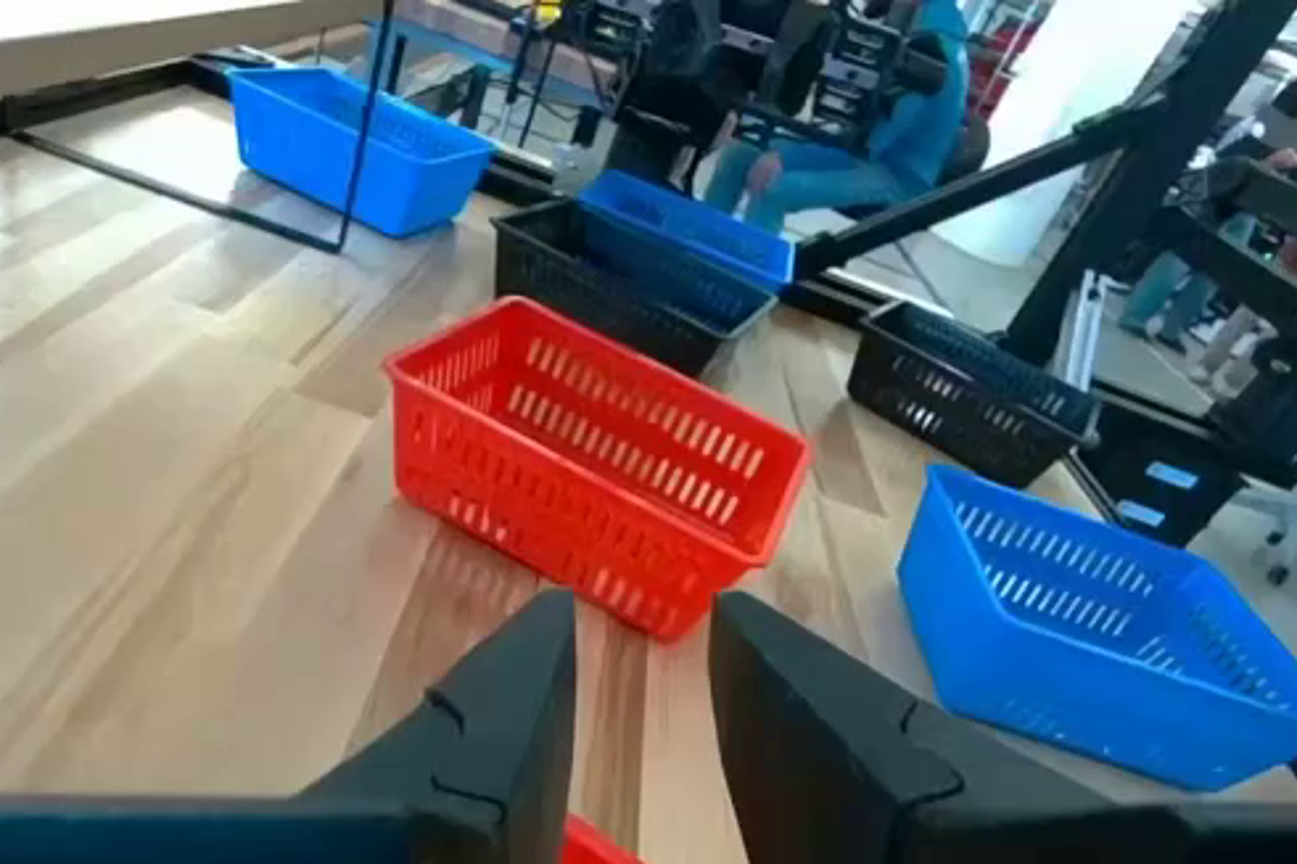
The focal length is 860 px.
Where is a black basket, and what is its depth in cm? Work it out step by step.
Location: (957, 392)
Edges: (863, 340), (1067, 452)
Apparent size = sqrt((1067 - 863)^2 + (452 - 340)^2) = 233 px
Actual size: about 14.7 cm
Depth = focal length * actual size / apparent size = 860 * 14.7 / 233 = 54.3 cm
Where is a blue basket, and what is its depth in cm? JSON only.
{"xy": [1187, 688], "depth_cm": 31.9}
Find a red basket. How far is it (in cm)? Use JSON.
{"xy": [630, 434], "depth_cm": 39.9}
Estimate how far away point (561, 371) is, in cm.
40.1
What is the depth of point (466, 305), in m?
0.522
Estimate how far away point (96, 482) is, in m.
0.297
